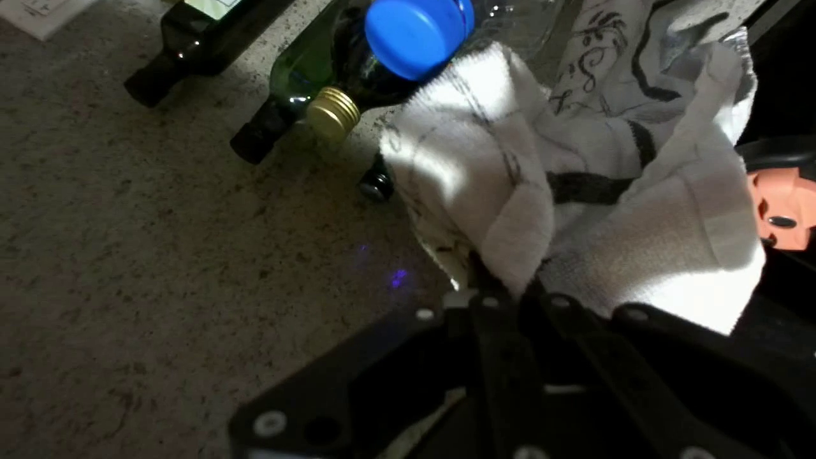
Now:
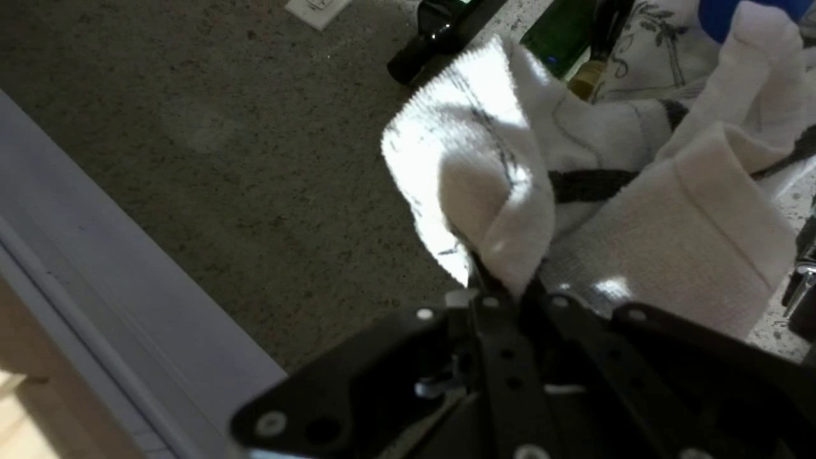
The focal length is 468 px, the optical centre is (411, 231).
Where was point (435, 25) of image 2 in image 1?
[183, 42]
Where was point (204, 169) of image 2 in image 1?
out of view
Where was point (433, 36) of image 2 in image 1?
[181, 54]
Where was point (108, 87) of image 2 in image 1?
out of view
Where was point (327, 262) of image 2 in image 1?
[44, 328]
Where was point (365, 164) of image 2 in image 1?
[102, 201]
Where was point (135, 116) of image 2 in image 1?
out of view
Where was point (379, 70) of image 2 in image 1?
[120, 90]
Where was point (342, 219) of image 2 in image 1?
[67, 271]
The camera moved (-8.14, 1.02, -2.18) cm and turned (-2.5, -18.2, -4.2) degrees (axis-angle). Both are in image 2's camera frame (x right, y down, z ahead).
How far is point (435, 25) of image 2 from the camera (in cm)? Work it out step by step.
Match in image 1: (183, 42)
Lens distortion: small
With the camera's turn undone = (183, 42) rotated by (2.5, 18.2, 4.2) degrees = (358, 26)
Shift in x = 358 - 435 = -77 px
Pixels from centre = 358 - 411 = -53 px
Depth = (focal length * move right - pixels from centre * move ahead) / shift = (468 * (-8.14) - (-53) * (-2.18)) / (-77) = (-3809.52 - 115.54) / (-77) = -3925.06 / (-77) = 51.0 cm
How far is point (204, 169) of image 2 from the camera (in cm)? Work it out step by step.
Match in image 1: out of view, so can't triangulate
Depth by eye: about 54.2 cm
